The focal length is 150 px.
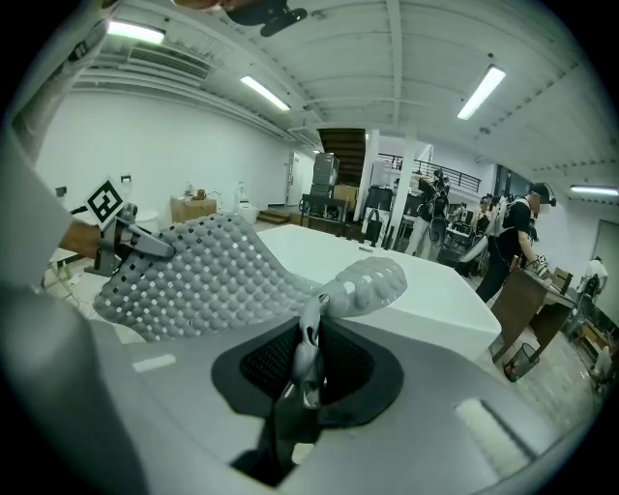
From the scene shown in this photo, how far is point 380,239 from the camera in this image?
2588 mm

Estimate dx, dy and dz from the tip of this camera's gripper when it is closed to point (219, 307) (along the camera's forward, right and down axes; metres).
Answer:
(0.139, -0.175, 0.068)

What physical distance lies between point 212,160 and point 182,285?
3310 mm

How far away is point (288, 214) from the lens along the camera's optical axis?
3.868 meters

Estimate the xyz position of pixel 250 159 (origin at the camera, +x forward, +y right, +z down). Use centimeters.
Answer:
(318.2, -153.2, -219.3)

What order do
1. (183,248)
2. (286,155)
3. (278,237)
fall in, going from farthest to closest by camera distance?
1. (286,155)
2. (278,237)
3. (183,248)

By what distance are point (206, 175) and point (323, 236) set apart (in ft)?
9.352

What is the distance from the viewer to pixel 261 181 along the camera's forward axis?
3.742 metres

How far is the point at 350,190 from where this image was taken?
10.042 feet

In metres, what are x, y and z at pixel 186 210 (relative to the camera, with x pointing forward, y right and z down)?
(1.622, -1.744, -0.501)

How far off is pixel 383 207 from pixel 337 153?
2.224 metres

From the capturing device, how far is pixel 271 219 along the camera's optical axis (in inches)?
149.64

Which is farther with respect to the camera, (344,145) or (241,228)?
(344,145)

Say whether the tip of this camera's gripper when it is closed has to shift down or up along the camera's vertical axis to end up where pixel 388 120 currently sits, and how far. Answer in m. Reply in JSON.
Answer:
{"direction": "up", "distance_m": 2.640}

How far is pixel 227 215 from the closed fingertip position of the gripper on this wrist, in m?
0.321

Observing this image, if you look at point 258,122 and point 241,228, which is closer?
point 241,228

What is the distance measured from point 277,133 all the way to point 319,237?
4.021 m

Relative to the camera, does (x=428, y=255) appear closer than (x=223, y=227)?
No

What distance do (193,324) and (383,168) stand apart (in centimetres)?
462.4

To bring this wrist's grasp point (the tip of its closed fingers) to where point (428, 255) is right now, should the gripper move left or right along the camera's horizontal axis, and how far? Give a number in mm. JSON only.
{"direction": "right", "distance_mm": 1883}

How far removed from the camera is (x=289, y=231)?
111.0 centimetres

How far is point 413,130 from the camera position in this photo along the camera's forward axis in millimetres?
2068

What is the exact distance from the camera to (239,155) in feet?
9.396

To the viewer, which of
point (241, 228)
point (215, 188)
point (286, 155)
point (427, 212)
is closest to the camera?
point (241, 228)

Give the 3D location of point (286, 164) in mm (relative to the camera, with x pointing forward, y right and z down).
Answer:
(4418, -838, -2700)

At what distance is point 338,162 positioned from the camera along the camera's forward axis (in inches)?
139.95

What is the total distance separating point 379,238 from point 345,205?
2.933 feet
